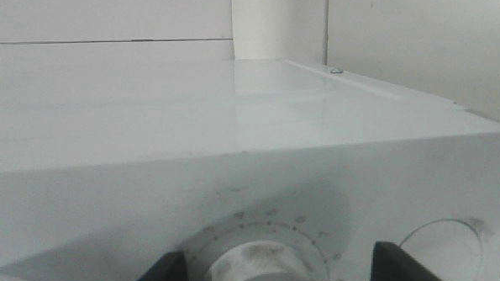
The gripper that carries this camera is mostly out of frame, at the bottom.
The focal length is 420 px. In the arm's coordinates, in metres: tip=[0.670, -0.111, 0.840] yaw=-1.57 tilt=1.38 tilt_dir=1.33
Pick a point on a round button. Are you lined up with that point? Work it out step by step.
Round button: pixel (441, 251)
Where the gripper would land if it went straight down: (270, 278)
Error right in the image ≈ -0.005 m (measured in the arm's xy plane; from this camera angle, the point appears right of the landing spot)
Error up in the image ≈ 0.002 m
Image right, in the arm's axes = (cos(yaw), sin(yaw)) = (cos(-1.57), sin(-1.57)) = (0.001, -1.000)
Image up, in the arm's axes = (-sin(yaw), cos(yaw)) = (1.000, 0.001)
Move = error right · image right + error up · image up = -0.005 · (0.001, -1.000) + 0.002 · (1.000, 0.001) = (0.002, 0.005) m
Goal = tip + move = (0.670, -0.111) + (0.002, 0.005) = (0.672, -0.106) m
Distance to move = √(0.002² + 0.005²) = 0.005 m
Lined up (within 0.02 m)? 0.005 < 0.02, so yes
